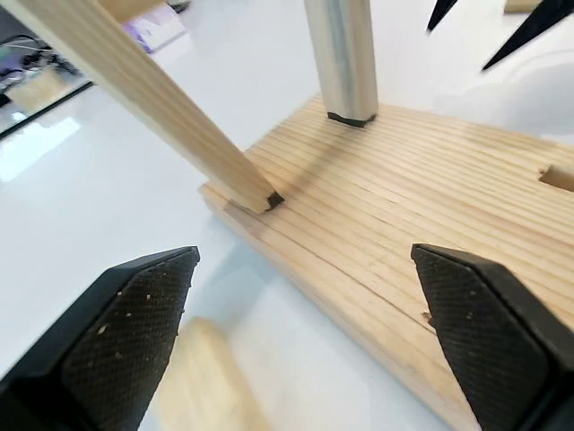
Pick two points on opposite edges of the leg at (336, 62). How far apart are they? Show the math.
True span ≈ 3.5 cm
Edges: (316, 65), (373, 59)
Apparent span = √((373 − 316)² + (65 − 59)²) = 57 px
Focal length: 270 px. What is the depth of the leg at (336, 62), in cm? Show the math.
Depth = focal length × true span ÷ apparent span = 270 × 3.5 ÷ 57 = 16.6 cm
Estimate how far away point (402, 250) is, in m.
0.123
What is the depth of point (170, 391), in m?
0.117
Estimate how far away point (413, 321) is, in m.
0.104
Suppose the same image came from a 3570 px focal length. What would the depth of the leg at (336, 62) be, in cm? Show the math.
Depth = focal length × true span ÷ apparent span = 3570 × 3.5 ÷ 57 = 219.2 cm
